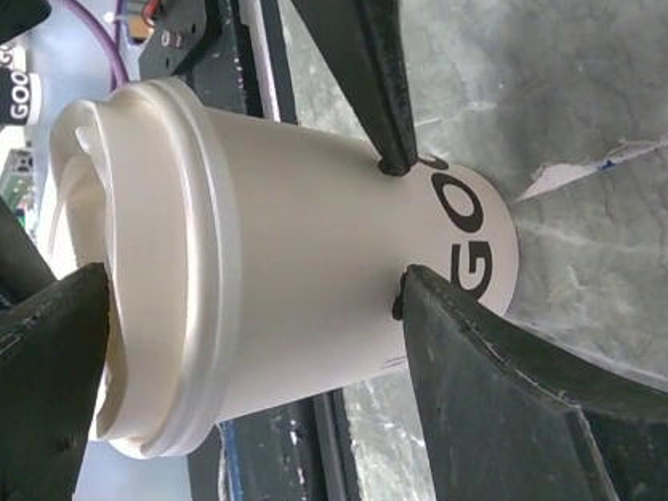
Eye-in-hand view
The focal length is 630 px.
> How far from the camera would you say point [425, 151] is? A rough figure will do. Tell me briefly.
Approximately 0.22 m.
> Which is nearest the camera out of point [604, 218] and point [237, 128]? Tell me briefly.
Looks like point [237, 128].
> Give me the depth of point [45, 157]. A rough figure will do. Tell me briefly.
Approximately 0.69 m.
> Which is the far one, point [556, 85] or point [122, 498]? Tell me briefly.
The farther one is point [122, 498].
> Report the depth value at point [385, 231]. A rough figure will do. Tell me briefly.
It's about 0.15 m away.
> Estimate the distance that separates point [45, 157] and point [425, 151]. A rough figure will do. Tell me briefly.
Roughly 0.59 m.
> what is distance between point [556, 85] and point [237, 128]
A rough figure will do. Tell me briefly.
About 0.10 m.
